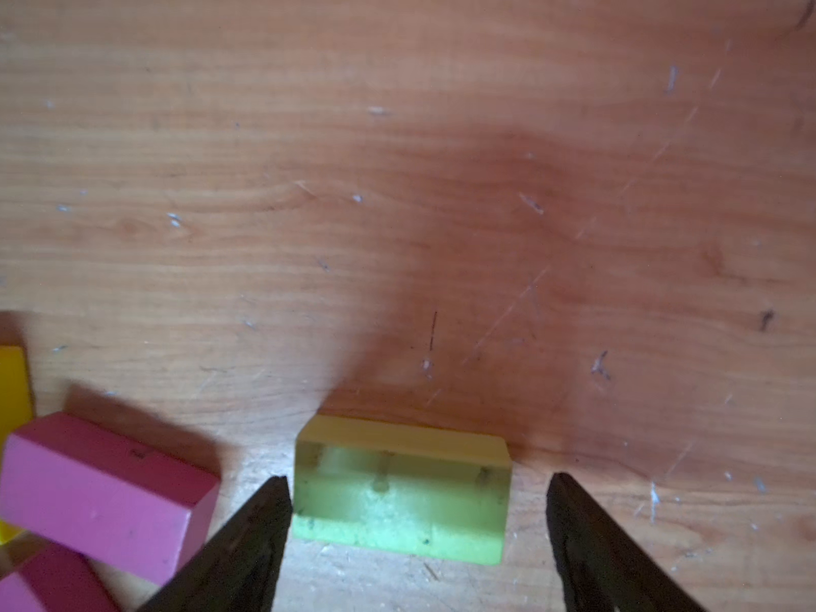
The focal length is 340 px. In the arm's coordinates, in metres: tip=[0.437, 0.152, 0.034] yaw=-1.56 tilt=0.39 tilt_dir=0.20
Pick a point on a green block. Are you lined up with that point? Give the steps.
Green block: at (396, 491)
Where the gripper would land: (424, 497)
Gap right in the picture ≈ -0.007 m
Gap up in the picture ≈ 0.004 m
Picture right, in the arm's axes = (cos(yaw), sin(yaw)) = (cos(-1.56), sin(-1.56)) = (0.011, -1.000)
Picture up, in the arm's axes = (-sin(yaw), cos(yaw)) = (1.000, 0.011)
Move = gap right · picture right + gap up · picture up = -0.007 · (0.011, -1.000) + 0.004 · (1.000, 0.011) = (0.004, 0.007) m
Goal = tip + move = (0.437, 0.152) + (0.004, 0.007) = (0.441, 0.159) m
Length of the move = √(0.004² + 0.007²) = 0.008 m
Lined up (within 0.02 m)? 0.008 < 0.02, so yes
